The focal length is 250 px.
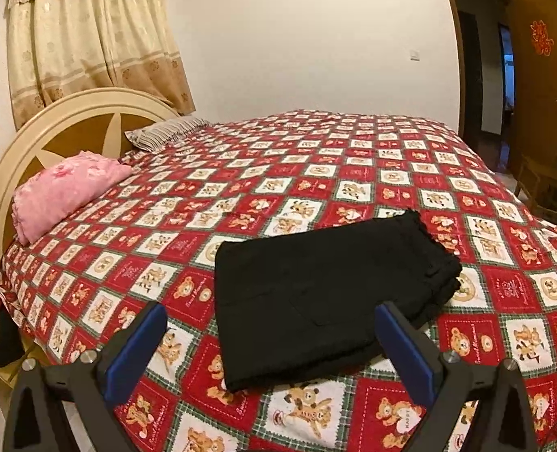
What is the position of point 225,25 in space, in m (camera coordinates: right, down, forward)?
(-0.477, -1.902, 1.743)

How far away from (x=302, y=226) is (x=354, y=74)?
6.547ft

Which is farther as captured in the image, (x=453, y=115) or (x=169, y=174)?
(x=453, y=115)

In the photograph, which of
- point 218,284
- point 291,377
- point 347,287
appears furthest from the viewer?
point 218,284

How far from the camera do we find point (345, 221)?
17.91 inches

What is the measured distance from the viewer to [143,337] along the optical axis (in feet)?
0.275

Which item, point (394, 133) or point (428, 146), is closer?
point (428, 146)

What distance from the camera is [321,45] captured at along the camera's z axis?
172.6 cm

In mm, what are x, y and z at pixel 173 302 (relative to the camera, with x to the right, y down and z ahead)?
(-155, 113, 333)

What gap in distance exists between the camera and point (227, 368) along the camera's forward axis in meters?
0.221

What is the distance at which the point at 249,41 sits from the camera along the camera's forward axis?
180.9cm

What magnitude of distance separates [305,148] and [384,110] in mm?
1577

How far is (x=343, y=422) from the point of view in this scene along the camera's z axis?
17.7cm

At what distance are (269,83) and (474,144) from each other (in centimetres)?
300.0

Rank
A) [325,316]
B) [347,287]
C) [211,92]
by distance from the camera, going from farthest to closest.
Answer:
1. [211,92]
2. [347,287]
3. [325,316]

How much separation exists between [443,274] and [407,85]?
2188 mm

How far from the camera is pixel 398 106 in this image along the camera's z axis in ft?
6.116

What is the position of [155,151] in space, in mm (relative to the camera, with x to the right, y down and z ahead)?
(-684, -424, 1230)

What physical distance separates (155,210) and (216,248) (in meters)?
0.299

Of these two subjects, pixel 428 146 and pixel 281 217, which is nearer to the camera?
pixel 281 217

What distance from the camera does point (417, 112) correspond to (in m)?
1.838

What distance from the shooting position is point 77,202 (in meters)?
0.757

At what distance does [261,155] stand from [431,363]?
2.755 feet
